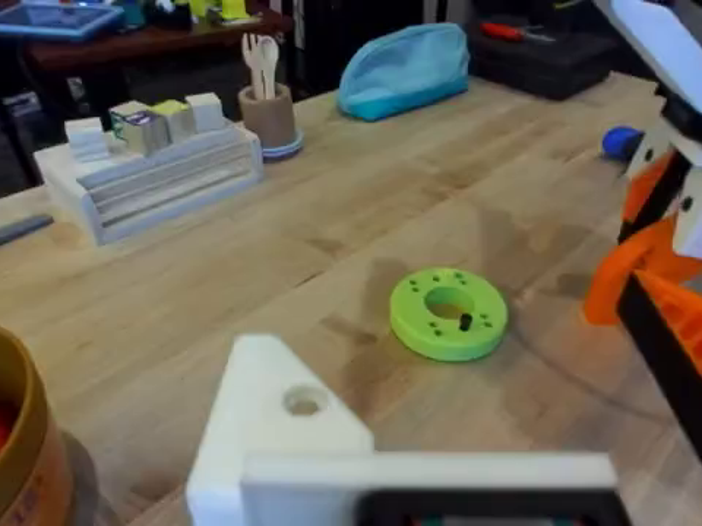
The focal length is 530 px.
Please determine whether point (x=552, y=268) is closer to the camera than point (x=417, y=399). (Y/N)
N
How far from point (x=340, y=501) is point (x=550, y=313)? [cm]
around 37.0 cm
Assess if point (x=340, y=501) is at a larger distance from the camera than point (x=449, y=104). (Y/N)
N
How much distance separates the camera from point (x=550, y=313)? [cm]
around 42.0 cm
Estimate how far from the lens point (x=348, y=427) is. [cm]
around 10.4 cm
